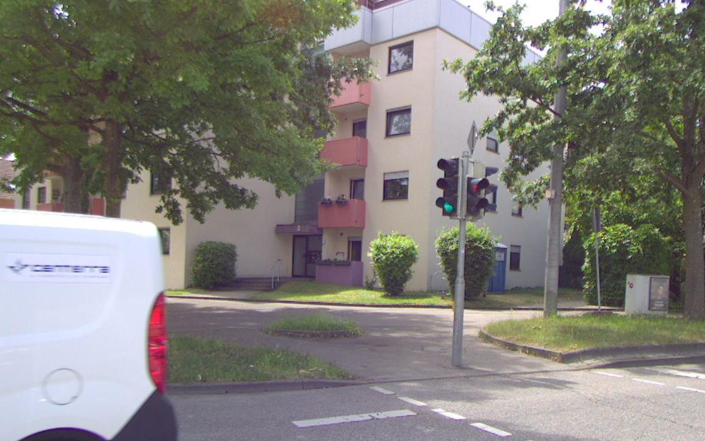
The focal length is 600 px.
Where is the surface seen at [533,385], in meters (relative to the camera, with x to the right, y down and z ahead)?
(2.45, 2.13, 7.93)

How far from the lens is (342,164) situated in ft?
95.4

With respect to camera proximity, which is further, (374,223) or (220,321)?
(374,223)

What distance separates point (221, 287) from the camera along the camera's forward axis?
11.4ft

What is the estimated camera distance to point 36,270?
9.98 ft

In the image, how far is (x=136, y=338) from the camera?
320 cm

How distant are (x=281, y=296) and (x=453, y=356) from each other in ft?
21.4

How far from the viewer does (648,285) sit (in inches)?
655

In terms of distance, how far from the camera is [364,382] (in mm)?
7874

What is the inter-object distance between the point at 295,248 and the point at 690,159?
19297mm

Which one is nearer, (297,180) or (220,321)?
(220,321)

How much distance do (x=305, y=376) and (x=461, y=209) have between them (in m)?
3.61

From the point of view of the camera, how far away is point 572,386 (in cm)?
788

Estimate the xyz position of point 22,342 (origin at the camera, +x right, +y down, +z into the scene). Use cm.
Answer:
(-164, 58, 293)

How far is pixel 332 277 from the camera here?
90.2ft

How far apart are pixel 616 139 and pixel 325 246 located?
18449mm

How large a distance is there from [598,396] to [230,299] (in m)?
5.54

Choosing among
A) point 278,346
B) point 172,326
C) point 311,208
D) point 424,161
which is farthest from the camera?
point 311,208

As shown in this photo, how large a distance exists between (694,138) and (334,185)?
55.2ft

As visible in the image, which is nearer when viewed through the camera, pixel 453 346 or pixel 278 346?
pixel 278 346

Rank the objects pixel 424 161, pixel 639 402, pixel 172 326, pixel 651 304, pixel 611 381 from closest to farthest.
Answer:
pixel 172 326 < pixel 639 402 < pixel 611 381 < pixel 651 304 < pixel 424 161

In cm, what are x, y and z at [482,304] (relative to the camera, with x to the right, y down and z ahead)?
(453, 282, 2077)

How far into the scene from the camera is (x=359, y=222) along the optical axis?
27468 millimetres
